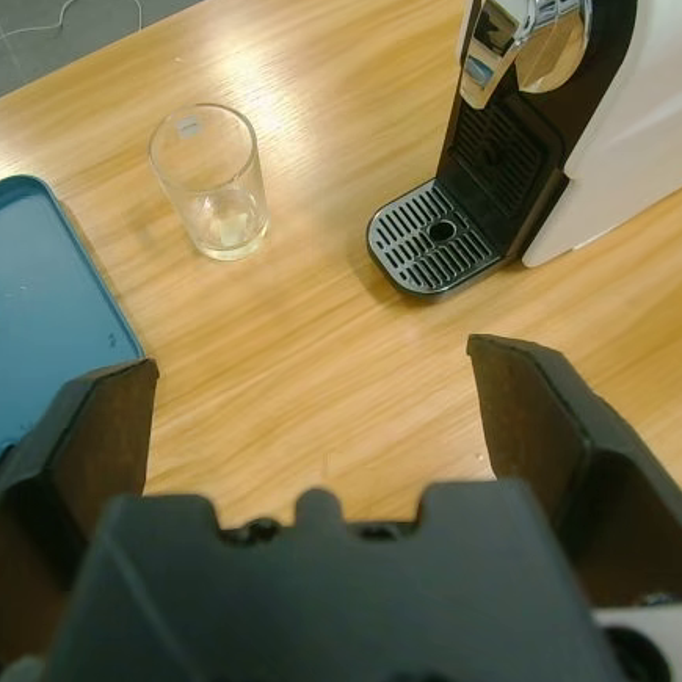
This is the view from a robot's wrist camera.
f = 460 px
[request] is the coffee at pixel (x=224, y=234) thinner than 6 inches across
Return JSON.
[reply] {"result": true}
